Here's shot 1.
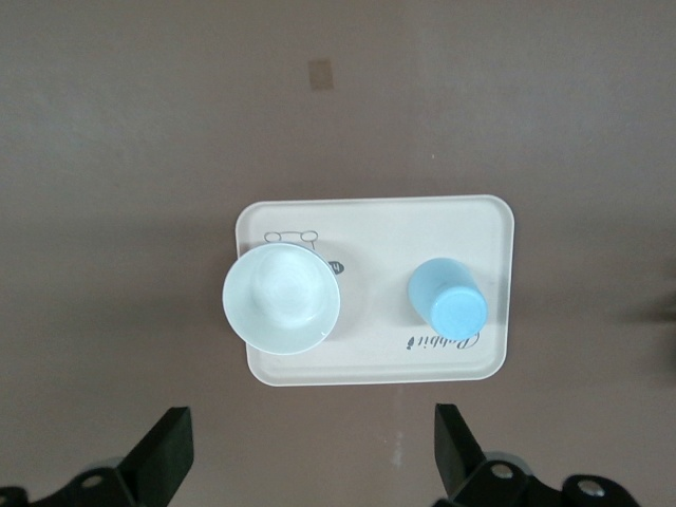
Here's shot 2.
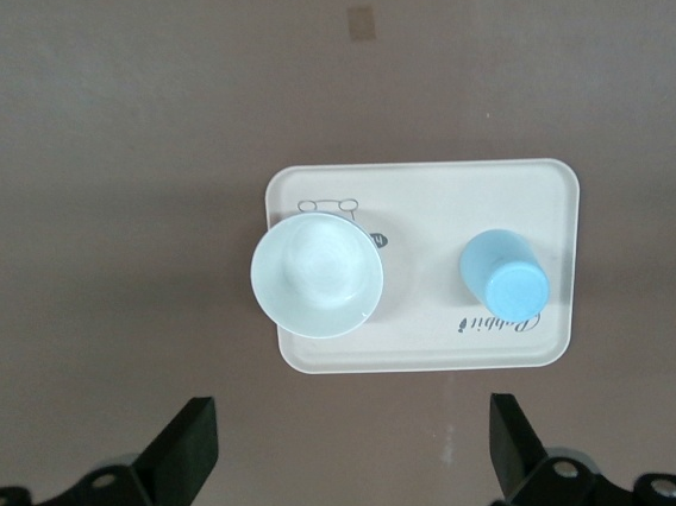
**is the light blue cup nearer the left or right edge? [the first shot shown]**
right

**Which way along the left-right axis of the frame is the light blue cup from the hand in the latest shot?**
right

